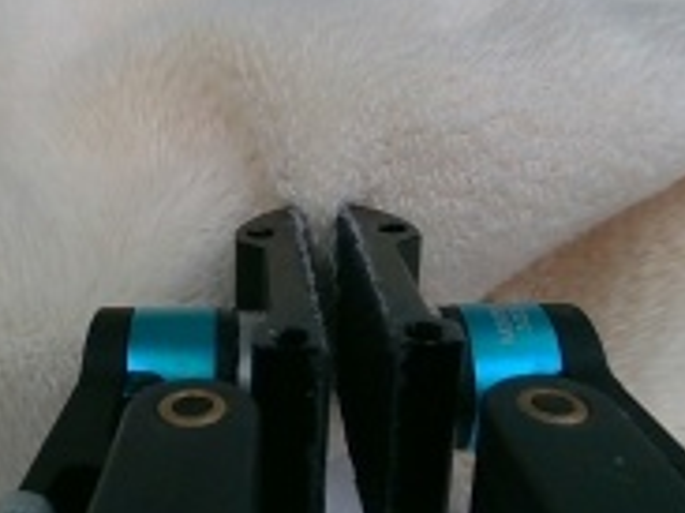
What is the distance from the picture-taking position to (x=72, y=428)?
0.235ft

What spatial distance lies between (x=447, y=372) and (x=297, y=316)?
16 mm

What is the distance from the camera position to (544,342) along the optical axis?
3.29 inches

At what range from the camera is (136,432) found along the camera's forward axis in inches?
2.56

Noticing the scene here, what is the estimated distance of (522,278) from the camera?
0.14m

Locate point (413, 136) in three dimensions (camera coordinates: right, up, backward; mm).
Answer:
(11, 19, -131)

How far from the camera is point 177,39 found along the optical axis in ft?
0.45

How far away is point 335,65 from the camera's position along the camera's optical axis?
0.13 metres

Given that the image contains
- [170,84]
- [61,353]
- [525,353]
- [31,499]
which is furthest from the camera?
[170,84]

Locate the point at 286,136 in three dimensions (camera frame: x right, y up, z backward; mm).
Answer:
(-9, 19, -132)

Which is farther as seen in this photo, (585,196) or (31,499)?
(585,196)

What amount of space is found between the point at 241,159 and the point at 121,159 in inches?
0.84

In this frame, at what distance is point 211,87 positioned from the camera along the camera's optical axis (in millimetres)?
135

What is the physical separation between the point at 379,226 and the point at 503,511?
0.156ft

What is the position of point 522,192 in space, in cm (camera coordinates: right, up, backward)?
(2.8, 1.0, -13.3)

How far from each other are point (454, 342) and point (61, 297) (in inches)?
2.67

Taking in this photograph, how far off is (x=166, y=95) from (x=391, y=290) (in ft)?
0.22

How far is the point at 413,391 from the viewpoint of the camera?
0.08 metres

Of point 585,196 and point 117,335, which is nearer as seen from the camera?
point 117,335

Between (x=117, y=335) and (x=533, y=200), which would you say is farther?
(x=533, y=200)

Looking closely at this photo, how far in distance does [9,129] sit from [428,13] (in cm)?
7.6

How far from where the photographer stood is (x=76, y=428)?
72 millimetres

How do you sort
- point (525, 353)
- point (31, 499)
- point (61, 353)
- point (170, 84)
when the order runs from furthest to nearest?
point (170, 84), point (61, 353), point (525, 353), point (31, 499)
